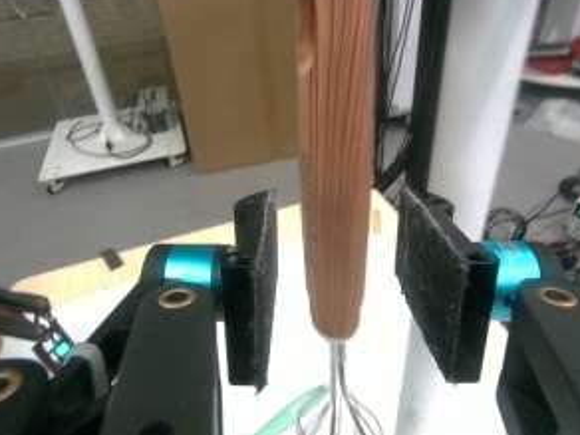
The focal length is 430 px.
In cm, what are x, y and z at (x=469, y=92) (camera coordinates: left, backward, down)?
(-4.8, -11.3, -3.3)

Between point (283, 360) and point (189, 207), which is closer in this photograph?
point (283, 360)

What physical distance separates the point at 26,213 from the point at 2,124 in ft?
2.697

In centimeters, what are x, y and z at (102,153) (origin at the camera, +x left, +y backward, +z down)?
(90.1, -207.1, -30.6)

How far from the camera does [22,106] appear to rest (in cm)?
234.8

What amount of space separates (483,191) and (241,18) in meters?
1.736

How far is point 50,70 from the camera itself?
2293 mm

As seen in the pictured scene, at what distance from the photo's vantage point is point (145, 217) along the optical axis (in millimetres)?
1785

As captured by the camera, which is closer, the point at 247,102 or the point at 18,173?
the point at 247,102

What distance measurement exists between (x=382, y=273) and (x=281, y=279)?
0.136 meters

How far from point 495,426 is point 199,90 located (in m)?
1.674

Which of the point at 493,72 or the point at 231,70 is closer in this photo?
the point at 493,72

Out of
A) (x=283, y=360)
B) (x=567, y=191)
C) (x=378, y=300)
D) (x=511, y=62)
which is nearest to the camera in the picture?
(x=511, y=62)

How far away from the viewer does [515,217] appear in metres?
1.488

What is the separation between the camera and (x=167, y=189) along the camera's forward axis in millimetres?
1931

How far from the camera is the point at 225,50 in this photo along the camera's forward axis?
1.725m

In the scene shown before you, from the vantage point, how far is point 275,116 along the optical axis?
194.9cm

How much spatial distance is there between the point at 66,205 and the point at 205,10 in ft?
3.360

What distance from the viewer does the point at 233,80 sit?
1806 mm

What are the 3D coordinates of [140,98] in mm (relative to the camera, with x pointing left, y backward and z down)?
(803, -2302, -639)

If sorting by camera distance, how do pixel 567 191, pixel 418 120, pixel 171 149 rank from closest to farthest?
pixel 418 120 < pixel 567 191 < pixel 171 149

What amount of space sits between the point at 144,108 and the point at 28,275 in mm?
1018

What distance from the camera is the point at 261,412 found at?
440mm
